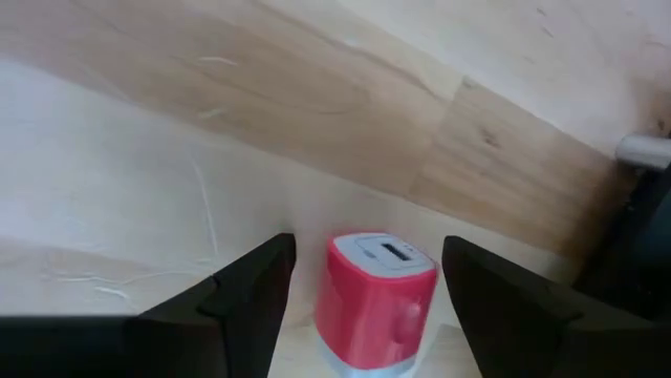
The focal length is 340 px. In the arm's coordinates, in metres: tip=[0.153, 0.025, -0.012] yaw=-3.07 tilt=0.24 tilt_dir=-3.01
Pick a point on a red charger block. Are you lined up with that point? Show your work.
Red charger block: pixel (381, 274)
Where the gripper would land: (367, 249)
Gap right in the image ≈ -0.005 m, after correcting for the viewing angle (in raw pixels, the point is right of the landing spot)
Gap up in the image ≈ 0.005 m, after correcting for the viewing angle (in raw pixels, the point is below the landing spot)
Image right, in the arm's axes = (cos(yaw), sin(yaw)) = (cos(-3.07), sin(-3.07)) = (-0.997, -0.072)
Image up, in the arm's axes = (-sin(yaw), cos(yaw)) = (0.072, -0.997)
Move = gap right × image right + gap up × image up = -0.005 × (-0.997, -0.072) + 0.005 × (0.072, -0.997) = (0.005, -0.005) m
Target = tip + move = (0.153, 0.025) + (0.005, -0.005) = (0.158, 0.020) m
Distance to move = √(0.005² + (-0.005)²) = 0.007 m
Lined up (within 0.02 m)? 0.007 < 0.02, so yes
